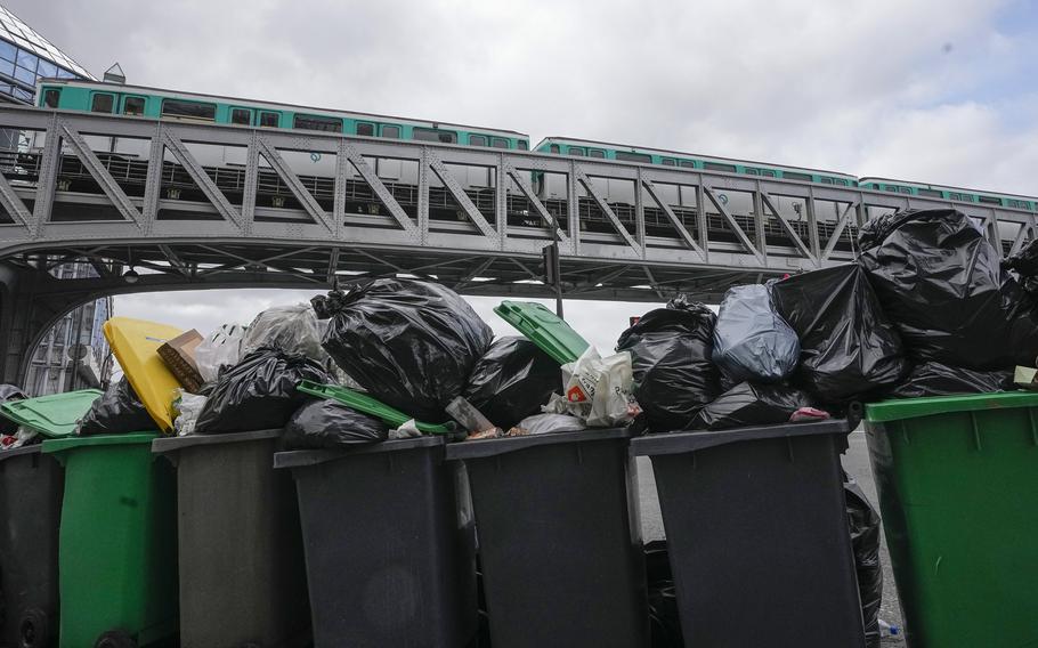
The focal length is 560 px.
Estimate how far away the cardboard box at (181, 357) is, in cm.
296.9
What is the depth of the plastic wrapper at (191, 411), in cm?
261.3
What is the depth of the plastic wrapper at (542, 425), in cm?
218.6
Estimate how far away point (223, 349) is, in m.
3.09
